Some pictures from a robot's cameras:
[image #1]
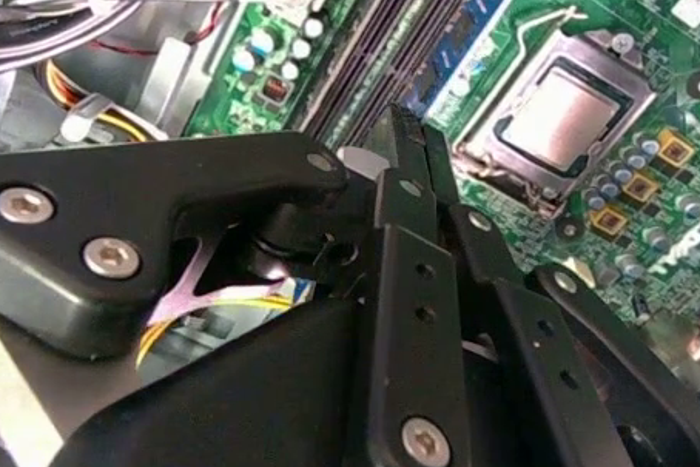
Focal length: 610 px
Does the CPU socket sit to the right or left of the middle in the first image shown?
right
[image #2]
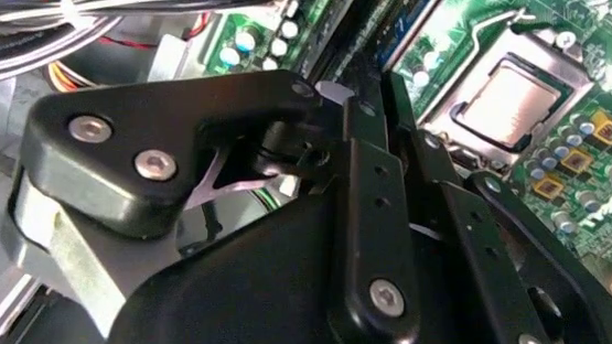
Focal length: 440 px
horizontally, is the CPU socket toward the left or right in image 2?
right
